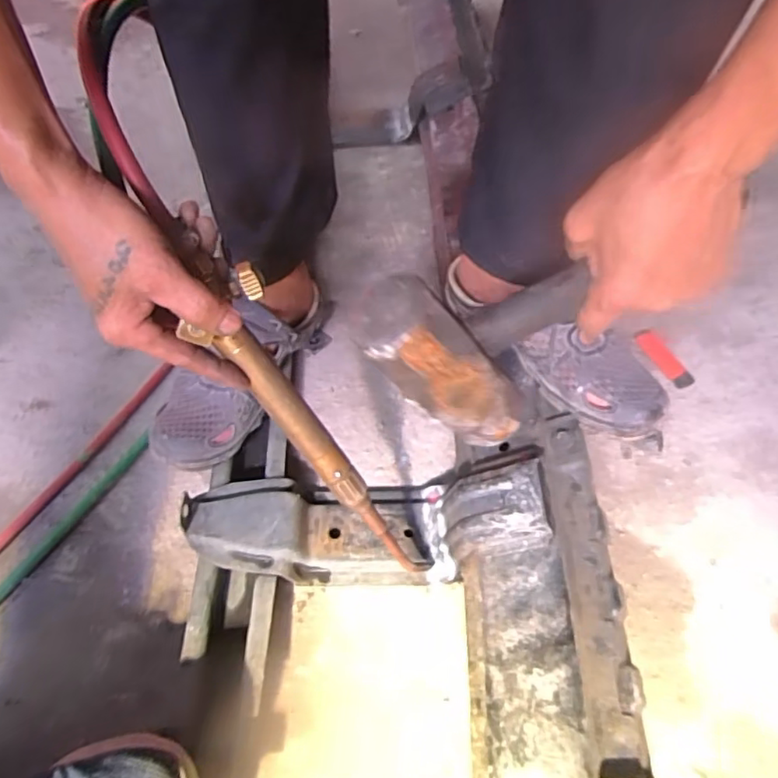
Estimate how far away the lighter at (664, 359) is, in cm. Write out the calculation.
Endpoints: (640, 331), (687, 387)
Real size ≈ 8.3 cm
Apparent size = √((687 − 640)² + (387 − 331)²) = 73 px
Focal length ≈ 600 px
Depth = focal length × real size ÷ apparent size = 600 × 8.3 ÷ 73 = 68.2 cm
